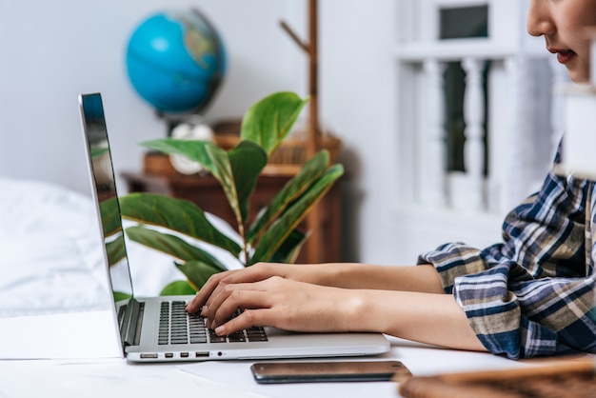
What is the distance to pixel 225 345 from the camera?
86 centimetres

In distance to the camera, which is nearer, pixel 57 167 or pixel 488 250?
pixel 488 250

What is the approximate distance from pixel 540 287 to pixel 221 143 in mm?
2118

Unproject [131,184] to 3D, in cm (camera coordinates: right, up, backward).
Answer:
(-56, 5, -307)

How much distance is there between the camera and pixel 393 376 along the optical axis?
79 centimetres

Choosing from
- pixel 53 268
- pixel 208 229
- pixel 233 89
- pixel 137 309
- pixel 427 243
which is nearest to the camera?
pixel 137 309

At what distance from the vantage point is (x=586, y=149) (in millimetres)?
559

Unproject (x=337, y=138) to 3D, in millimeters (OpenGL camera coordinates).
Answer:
(127, 194, -2934)

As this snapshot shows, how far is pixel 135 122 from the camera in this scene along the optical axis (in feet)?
10.3

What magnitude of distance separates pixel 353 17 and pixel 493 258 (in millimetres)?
2114

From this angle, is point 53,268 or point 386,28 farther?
point 386,28

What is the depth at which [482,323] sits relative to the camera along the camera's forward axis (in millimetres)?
866

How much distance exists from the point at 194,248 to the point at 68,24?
6.49 feet

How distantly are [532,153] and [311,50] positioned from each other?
0.65 metres

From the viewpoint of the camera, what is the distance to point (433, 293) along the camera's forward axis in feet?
3.27

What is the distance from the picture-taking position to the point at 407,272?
3.49 feet

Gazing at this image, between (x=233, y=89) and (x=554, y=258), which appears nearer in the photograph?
(x=554, y=258)

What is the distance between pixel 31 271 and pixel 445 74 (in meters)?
1.69

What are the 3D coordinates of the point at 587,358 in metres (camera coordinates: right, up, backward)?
(0.27, -0.15, -0.85)

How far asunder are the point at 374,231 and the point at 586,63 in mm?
2185

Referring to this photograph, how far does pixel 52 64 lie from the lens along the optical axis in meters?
2.99

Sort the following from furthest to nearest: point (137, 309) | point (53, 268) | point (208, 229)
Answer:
point (53, 268), point (208, 229), point (137, 309)

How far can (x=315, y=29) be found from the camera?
248 centimetres
